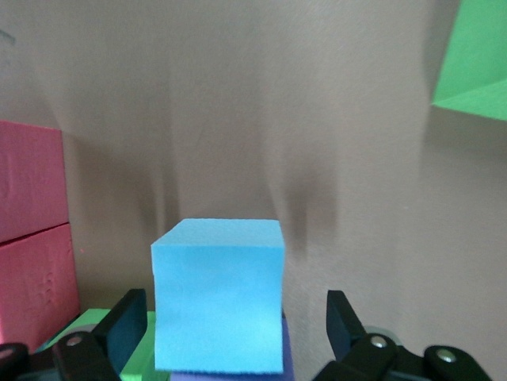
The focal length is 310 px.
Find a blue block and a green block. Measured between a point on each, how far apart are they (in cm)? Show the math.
Blue block: at (219, 267), depth ≈ 12.6 cm
Green block: at (472, 82), depth ≈ 15.0 cm
Difference in the image plane ≈ 14.8 cm
Depth difference = 15.0 − 12.6 = 2.4 cm
Total distance = √(difference in the image plane² + depth difference²) = √(14.8² + 2.4²) = 15.0 cm
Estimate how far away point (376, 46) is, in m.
0.180
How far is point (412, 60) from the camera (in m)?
0.180
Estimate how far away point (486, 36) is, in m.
0.147
